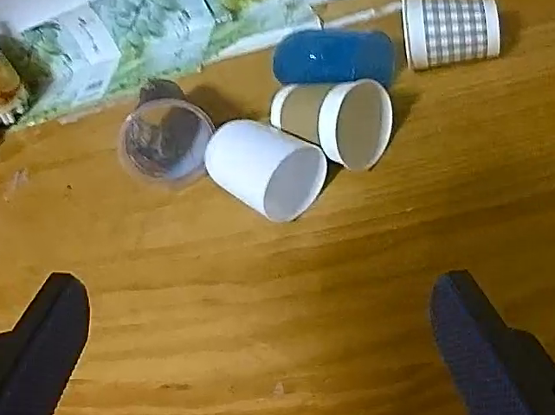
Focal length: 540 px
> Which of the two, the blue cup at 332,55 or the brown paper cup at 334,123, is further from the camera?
blue cup
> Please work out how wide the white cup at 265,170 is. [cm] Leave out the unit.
5.9
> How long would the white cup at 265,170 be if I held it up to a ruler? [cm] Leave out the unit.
9.4
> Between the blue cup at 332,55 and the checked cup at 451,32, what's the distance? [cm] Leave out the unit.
10.3
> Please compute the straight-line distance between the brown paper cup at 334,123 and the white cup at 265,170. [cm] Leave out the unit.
6.1
